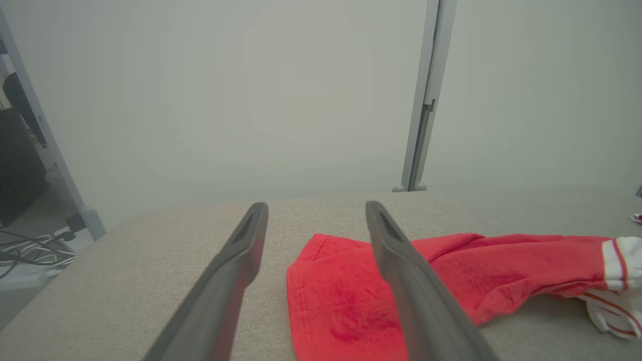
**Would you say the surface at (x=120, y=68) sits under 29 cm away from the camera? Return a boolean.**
false

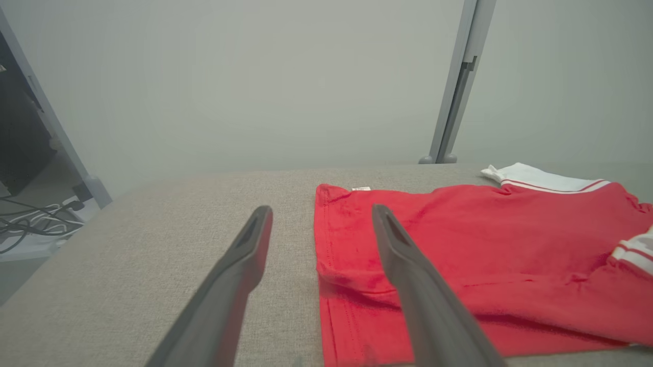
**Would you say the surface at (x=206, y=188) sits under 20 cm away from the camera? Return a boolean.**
false

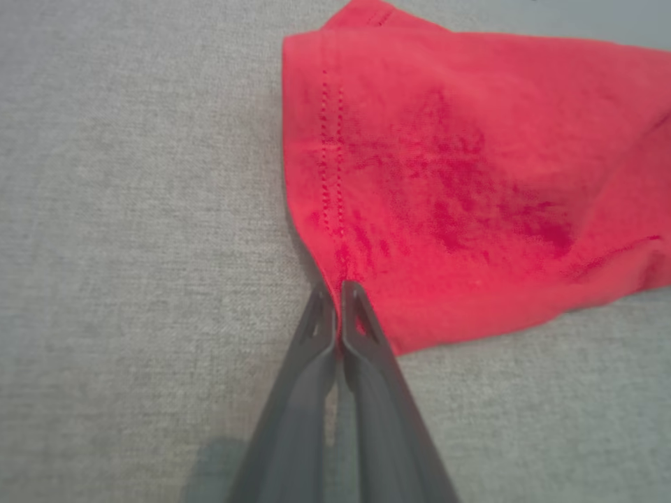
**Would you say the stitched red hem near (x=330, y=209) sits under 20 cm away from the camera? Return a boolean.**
true

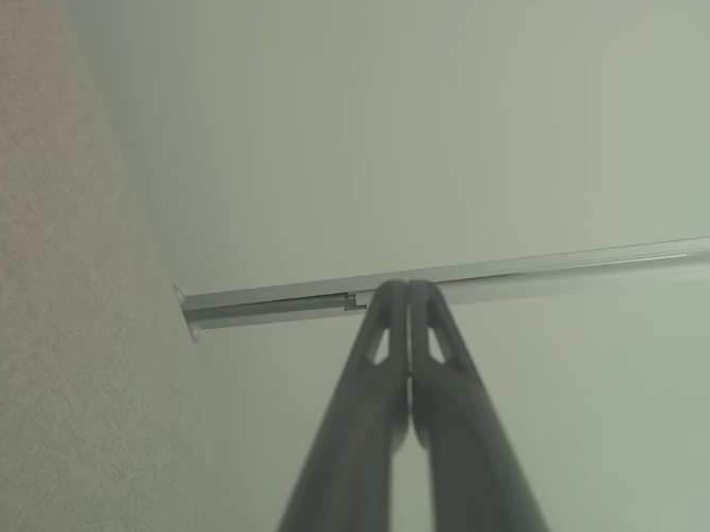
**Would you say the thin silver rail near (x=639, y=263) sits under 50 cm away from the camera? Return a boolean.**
false

